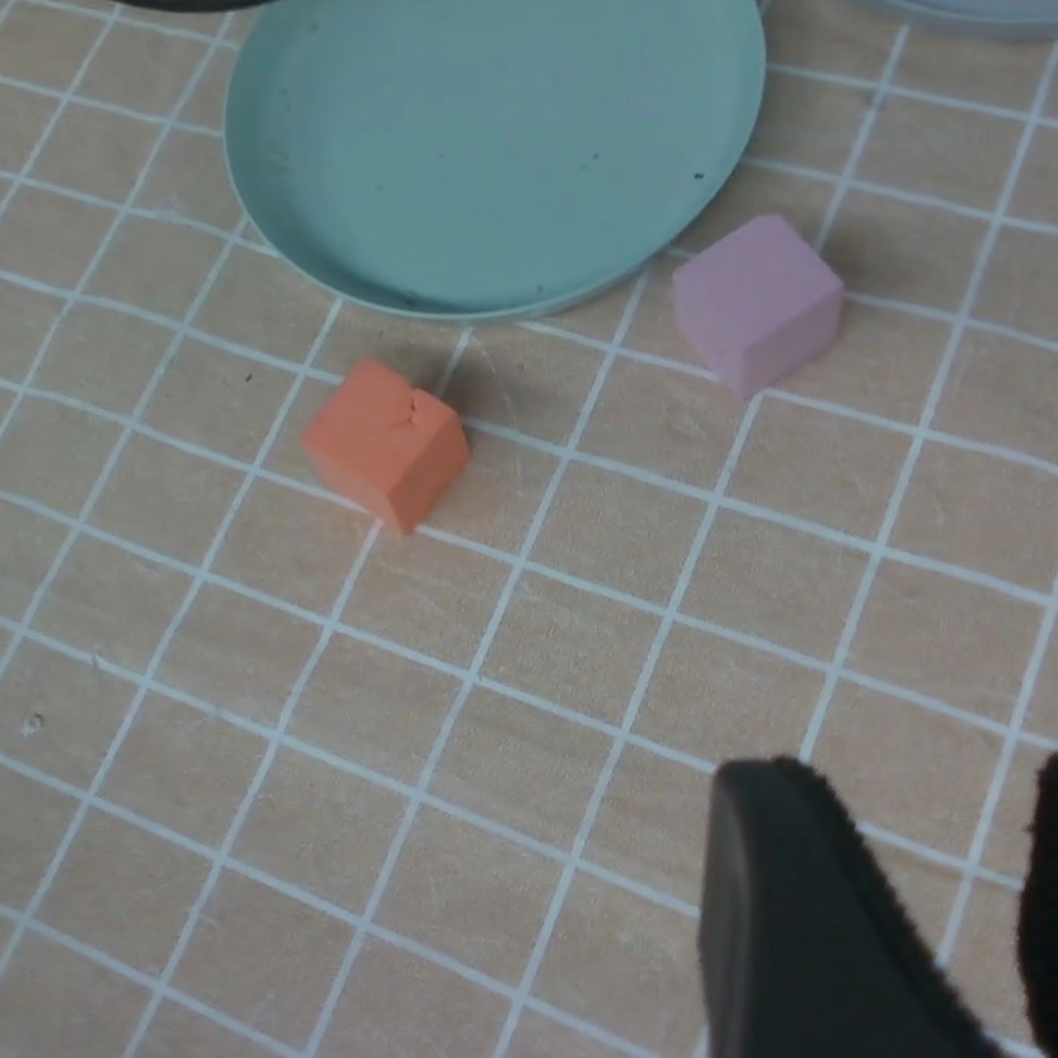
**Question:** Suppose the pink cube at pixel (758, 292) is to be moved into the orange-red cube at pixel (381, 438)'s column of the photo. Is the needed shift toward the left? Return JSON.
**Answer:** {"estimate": "yes"}

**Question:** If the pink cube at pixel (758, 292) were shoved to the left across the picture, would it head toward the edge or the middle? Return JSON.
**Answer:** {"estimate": "the middle"}

